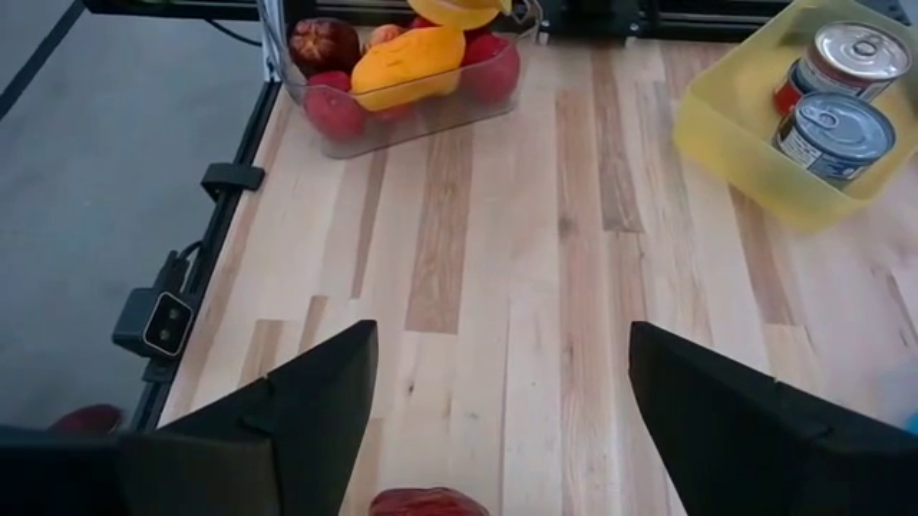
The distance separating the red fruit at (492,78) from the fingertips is 411 mm.
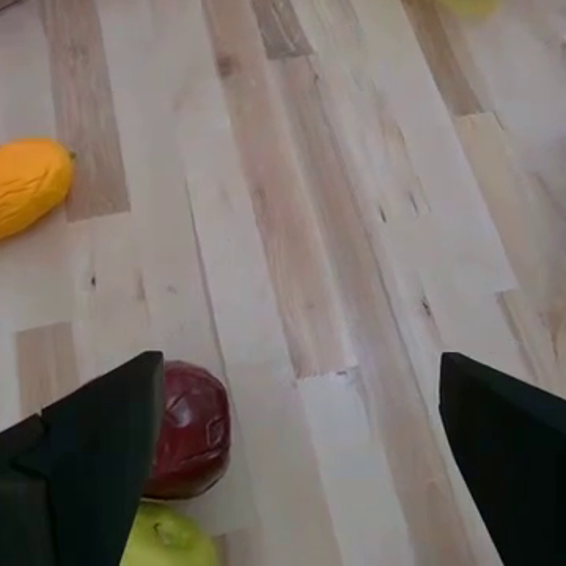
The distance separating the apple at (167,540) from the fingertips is 192 mm.
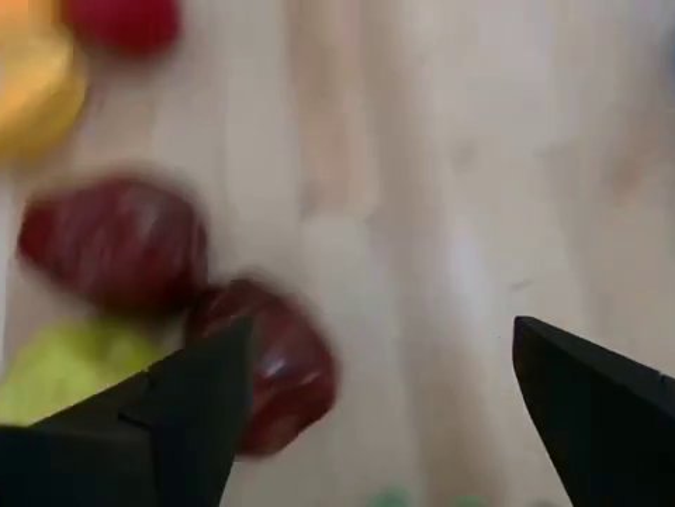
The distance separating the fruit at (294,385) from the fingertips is 90 mm.
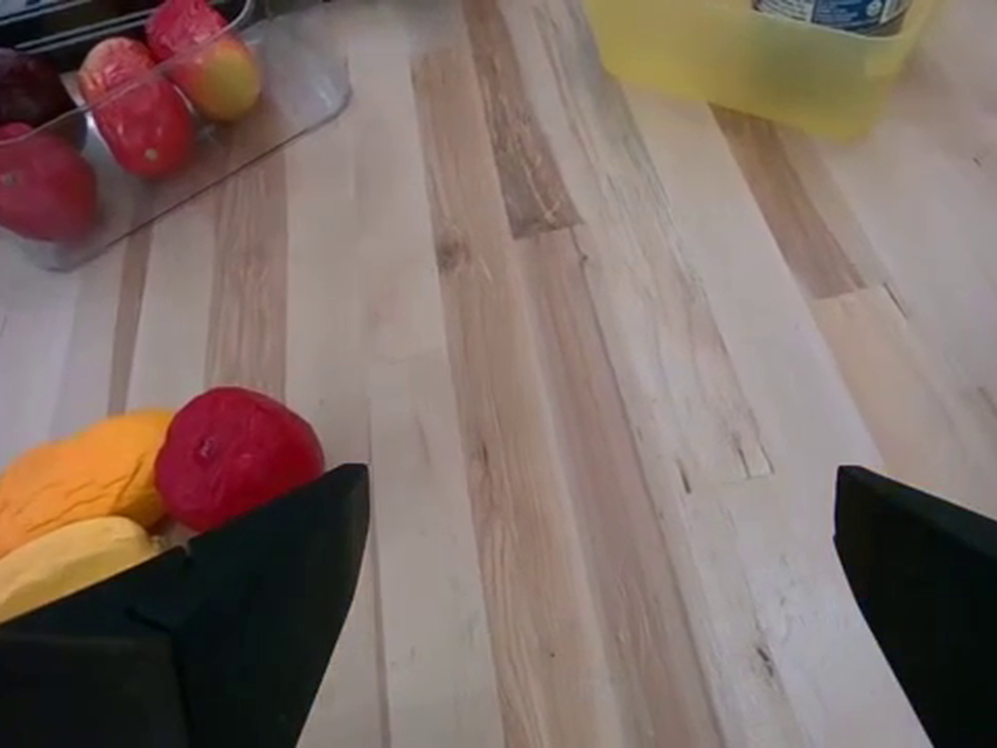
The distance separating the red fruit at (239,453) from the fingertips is 210 mm.
